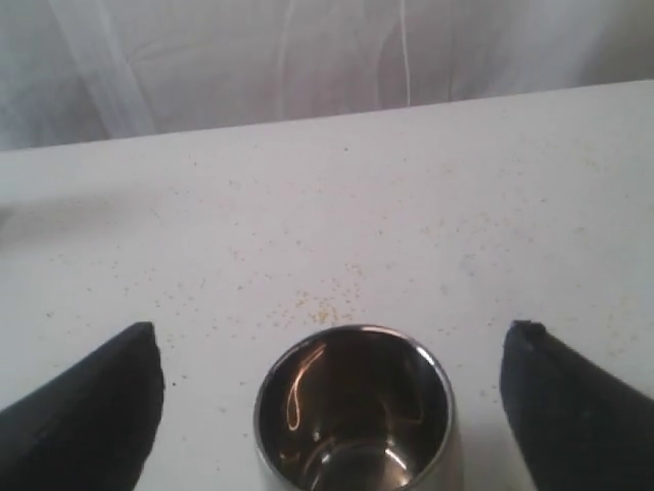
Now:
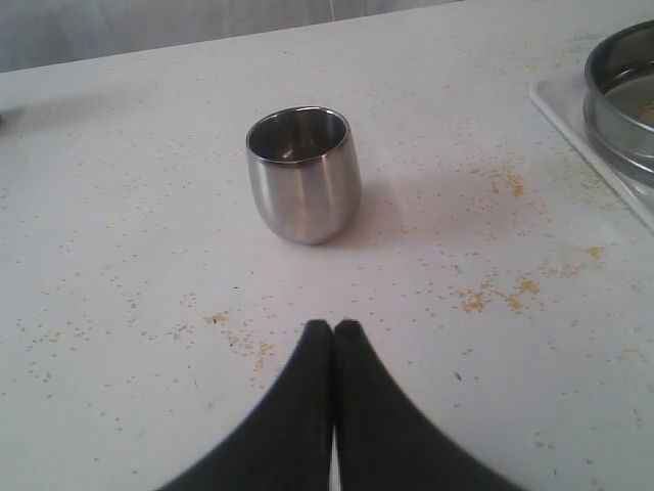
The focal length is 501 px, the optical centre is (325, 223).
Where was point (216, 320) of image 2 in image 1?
out of view
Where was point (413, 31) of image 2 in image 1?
[518, 128]
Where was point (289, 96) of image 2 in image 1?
[346, 223]
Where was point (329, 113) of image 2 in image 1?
[414, 351]
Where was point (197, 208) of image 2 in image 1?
[186, 436]
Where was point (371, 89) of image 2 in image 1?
[463, 222]
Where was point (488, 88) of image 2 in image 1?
[650, 240]
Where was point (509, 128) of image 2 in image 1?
out of view
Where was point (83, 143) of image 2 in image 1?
[64, 276]
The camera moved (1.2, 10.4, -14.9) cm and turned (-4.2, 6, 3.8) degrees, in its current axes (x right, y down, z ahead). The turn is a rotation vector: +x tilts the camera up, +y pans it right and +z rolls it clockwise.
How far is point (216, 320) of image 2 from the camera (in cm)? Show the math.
Same point in image 1: out of view, so can't triangulate
Depth ≈ 31.3 cm
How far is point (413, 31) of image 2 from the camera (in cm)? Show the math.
Same point in image 1: (518, 128)
Lens distortion: small
Corrected for the turn = (518, 128) rotated by (4.2, -6, -3.8) degrees = (455, 82)
Disparity in y = 82 - 31 = 51 px
Pixels from centre = 82 - 223 = -141 px
Depth = (focal length × move down - pixels from centre × move ahead) / disparity = (501 × 10.4 - (-141) × (-14.9)) / 51 = (5210.4 - 2100.9) / 51 = 3109.5 / 51 = 61.0 cm
